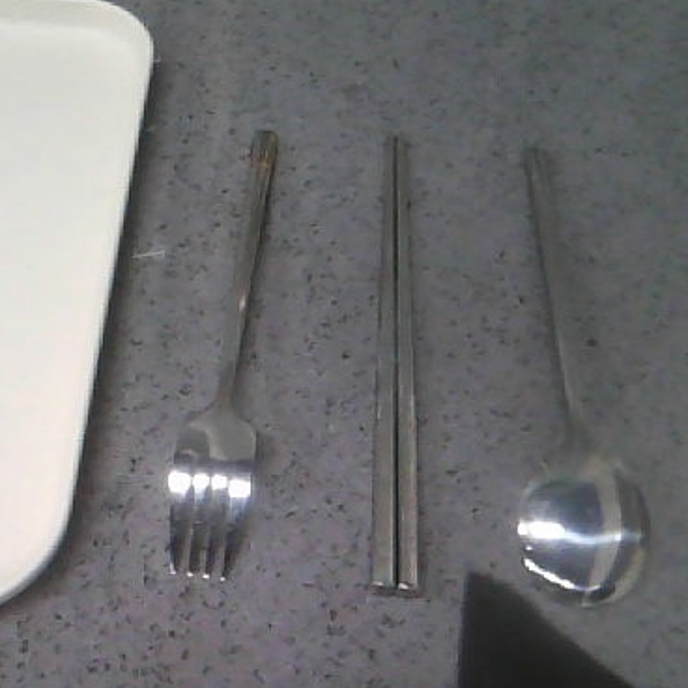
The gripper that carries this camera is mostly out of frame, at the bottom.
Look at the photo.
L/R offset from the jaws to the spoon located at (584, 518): Right: 10.5 cm
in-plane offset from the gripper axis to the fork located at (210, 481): Left: 0.6 cm, then down: 4.3 cm
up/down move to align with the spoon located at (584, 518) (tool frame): Down: 5.2 cm
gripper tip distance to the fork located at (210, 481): 16.2 cm
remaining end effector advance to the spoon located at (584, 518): 15.0 cm
